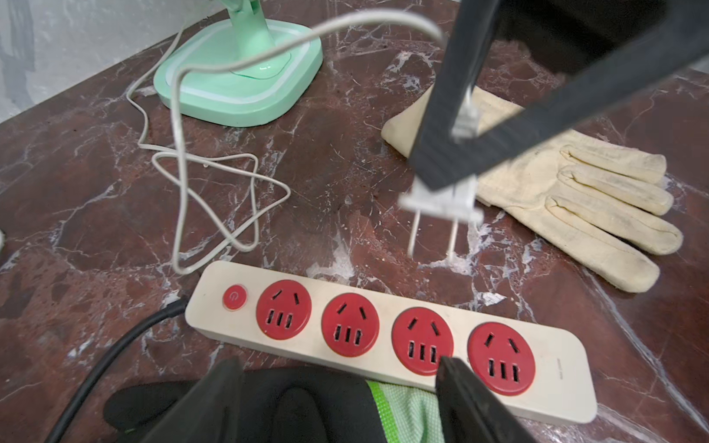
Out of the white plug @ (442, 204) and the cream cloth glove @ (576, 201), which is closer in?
the white plug
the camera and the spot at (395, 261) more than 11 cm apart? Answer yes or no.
yes
